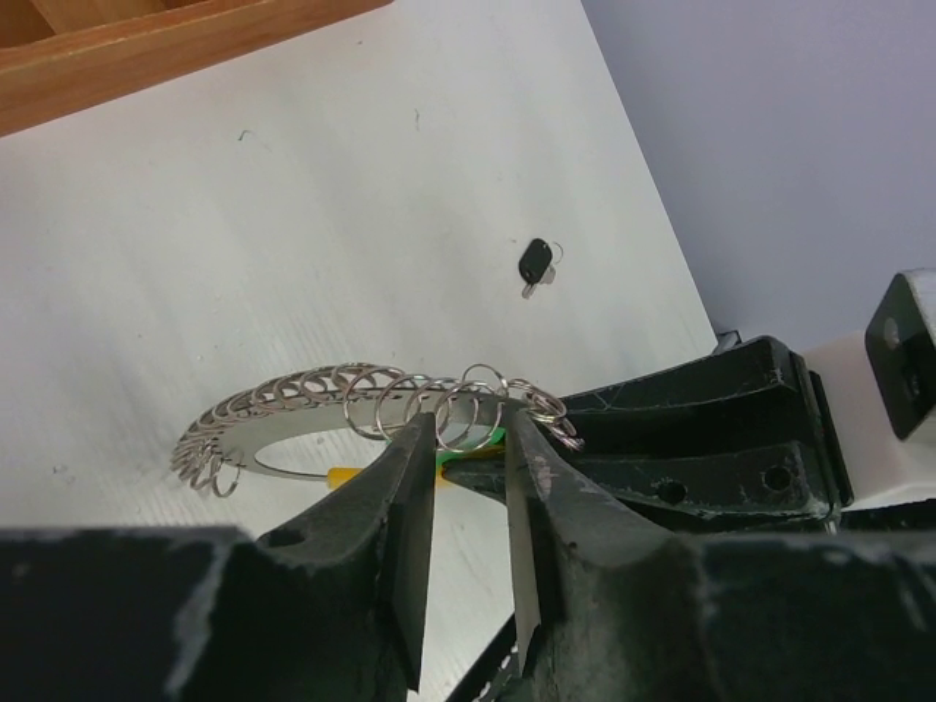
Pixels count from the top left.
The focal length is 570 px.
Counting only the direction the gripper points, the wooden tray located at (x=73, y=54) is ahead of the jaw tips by 12.2 cm.
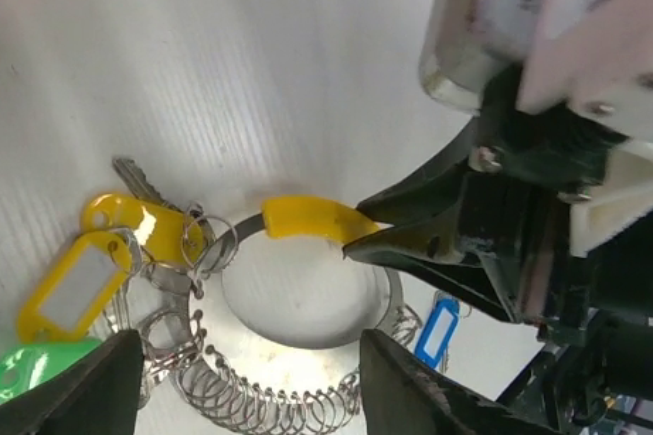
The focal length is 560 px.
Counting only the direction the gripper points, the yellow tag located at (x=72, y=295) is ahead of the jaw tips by 3.5 cm.
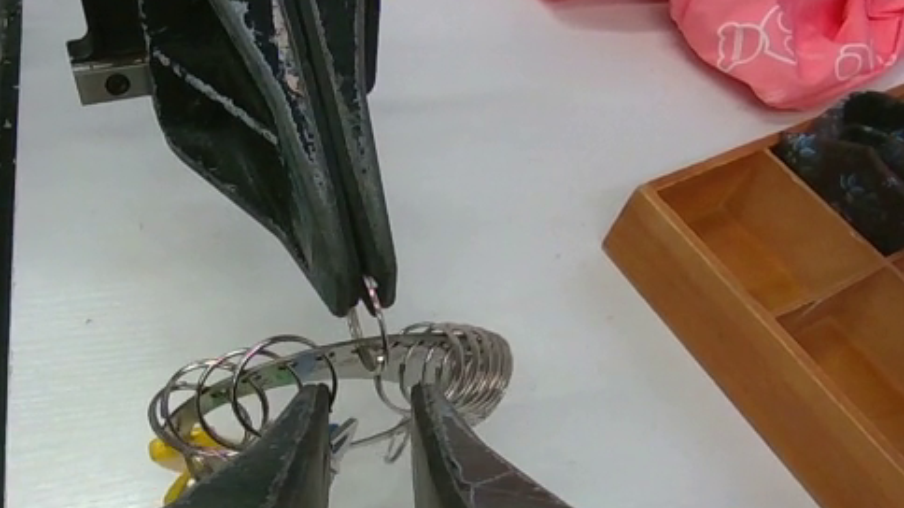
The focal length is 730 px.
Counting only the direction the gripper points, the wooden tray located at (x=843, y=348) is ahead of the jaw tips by 13.8 cm.
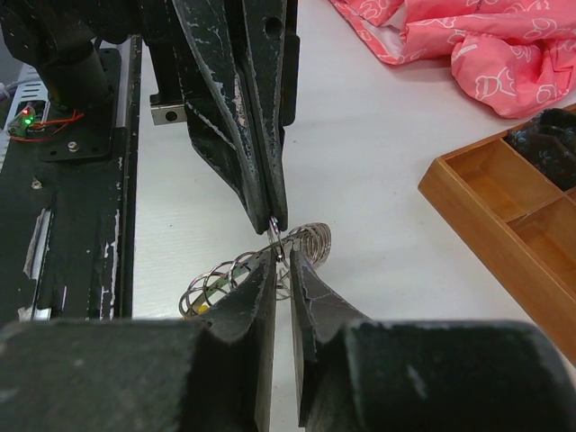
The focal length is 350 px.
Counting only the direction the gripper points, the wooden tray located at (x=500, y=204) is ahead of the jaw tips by 16.6 cm.
